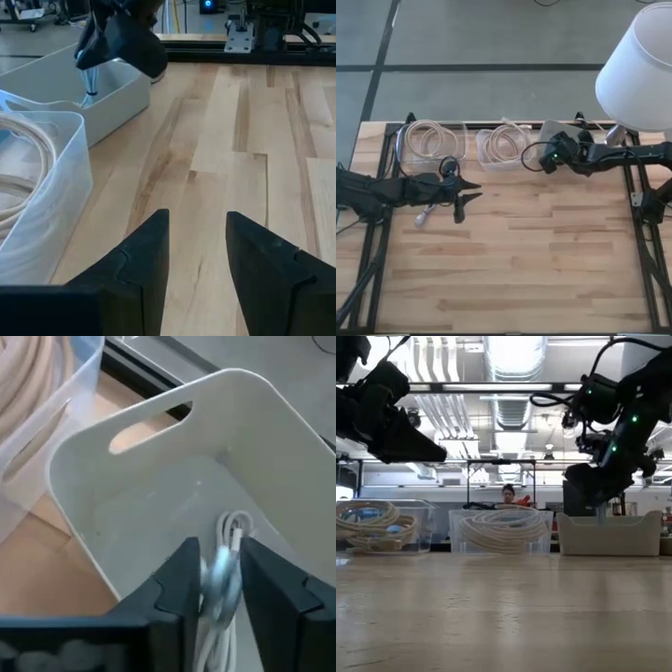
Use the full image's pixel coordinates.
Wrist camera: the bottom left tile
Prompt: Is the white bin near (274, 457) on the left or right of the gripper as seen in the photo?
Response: right

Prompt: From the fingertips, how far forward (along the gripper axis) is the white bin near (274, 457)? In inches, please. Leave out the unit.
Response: 4.3

